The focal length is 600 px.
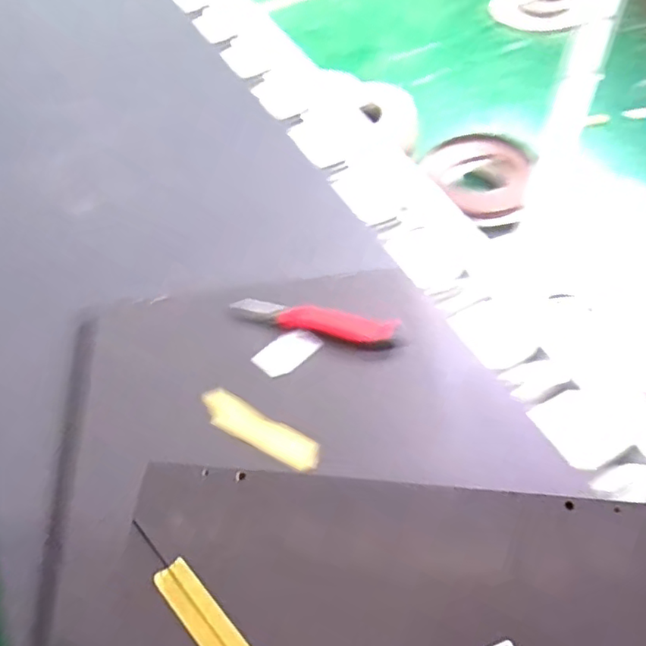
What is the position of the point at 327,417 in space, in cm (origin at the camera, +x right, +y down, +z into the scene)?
(0.5, 11.6, 73.4)

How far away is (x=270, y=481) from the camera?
0.495 m

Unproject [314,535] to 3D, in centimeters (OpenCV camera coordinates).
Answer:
(-0.7, 17.0, 47.8)

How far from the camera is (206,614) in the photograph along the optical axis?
0.451 metres

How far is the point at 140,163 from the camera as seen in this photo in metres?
0.947

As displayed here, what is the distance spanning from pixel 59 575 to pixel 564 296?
138.1 centimetres

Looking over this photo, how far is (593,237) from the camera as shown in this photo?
5.753ft

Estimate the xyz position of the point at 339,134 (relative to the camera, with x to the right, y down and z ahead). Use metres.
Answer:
(0.030, -0.349, 1.109)

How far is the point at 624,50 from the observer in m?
2.466

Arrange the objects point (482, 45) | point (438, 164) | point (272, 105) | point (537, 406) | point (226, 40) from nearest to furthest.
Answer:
point (537, 406) → point (272, 105) → point (226, 40) → point (438, 164) → point (482, 45)

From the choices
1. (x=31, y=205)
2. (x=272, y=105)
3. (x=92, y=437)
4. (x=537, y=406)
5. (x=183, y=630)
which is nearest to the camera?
(x=183, y=630)

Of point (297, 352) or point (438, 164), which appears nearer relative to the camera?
point (297, 352)

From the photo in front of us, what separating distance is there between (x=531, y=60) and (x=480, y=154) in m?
0.618

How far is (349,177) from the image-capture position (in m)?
1.012

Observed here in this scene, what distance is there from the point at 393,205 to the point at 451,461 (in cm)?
44.3

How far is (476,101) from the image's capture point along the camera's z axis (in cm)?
250.7

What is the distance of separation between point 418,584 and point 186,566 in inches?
7.17

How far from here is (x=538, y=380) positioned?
2.554 feet

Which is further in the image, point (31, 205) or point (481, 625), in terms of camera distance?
point (31, 205)

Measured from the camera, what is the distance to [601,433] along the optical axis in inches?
28.85

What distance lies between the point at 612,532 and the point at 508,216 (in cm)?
135.4

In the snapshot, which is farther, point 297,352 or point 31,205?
point 31,205

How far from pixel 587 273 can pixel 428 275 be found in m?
1.106
